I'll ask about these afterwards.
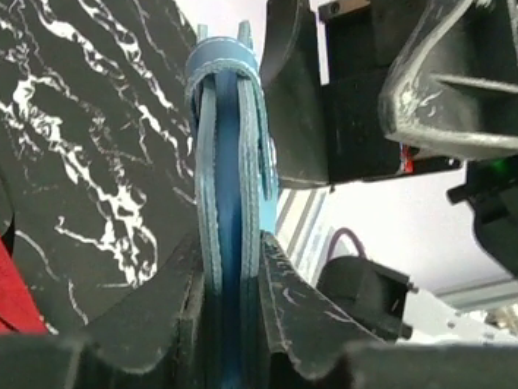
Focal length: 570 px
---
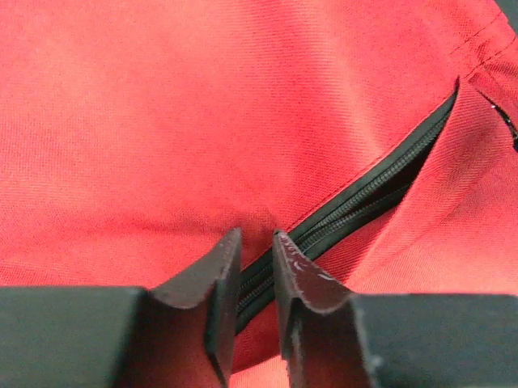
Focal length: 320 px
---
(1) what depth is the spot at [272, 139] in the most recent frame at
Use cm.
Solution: That's 14.8 cm.
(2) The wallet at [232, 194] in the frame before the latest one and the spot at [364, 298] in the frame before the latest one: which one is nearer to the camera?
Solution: The wallet at [232, 194] in the frame before the latest one sits closer.
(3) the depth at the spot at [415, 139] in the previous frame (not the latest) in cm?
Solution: It's roughly 17.7 cm from the lens.
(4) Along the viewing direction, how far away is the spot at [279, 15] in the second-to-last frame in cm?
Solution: Close to 27.8 cm.
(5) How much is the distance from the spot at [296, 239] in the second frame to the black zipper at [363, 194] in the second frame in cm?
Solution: Around 3.7 cm.
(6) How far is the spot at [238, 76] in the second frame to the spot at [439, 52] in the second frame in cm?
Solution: Estimated: 9.9 cm.
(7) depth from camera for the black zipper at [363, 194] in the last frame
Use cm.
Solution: Depth: 14.4 cm.
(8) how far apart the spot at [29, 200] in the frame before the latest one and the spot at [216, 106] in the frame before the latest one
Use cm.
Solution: Approximately 29.2 cm.
